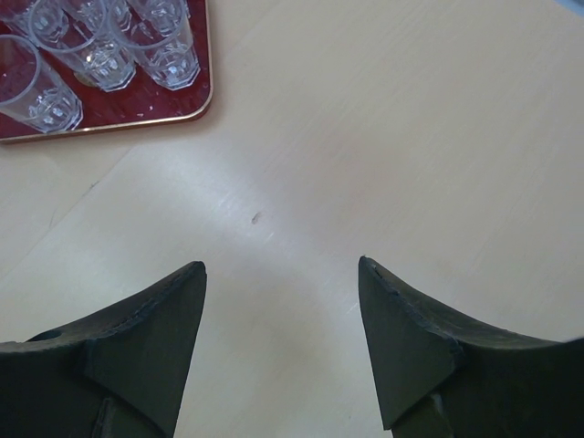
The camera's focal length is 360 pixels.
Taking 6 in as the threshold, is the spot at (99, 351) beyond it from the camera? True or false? false
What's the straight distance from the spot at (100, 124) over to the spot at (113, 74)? 2.0 in
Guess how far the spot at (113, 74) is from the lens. 13.5 in
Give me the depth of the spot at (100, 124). 13.3 in
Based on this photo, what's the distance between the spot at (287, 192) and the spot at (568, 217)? 9.8 in
